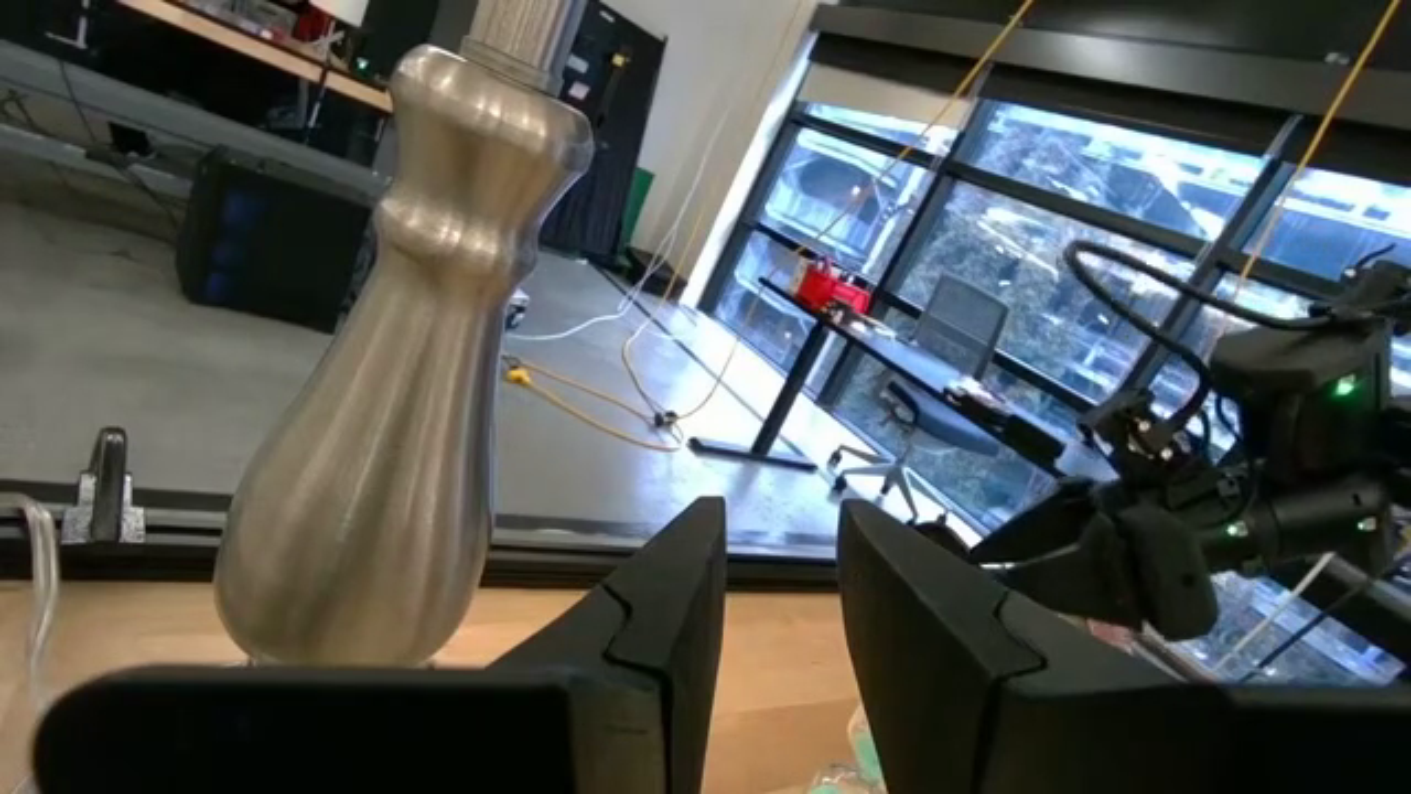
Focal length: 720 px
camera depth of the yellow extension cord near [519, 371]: 300.0 cm
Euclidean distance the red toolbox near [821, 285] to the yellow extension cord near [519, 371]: 129.6 cm
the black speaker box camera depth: 236.8 cm
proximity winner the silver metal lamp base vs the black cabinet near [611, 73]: the silver metal lamp base
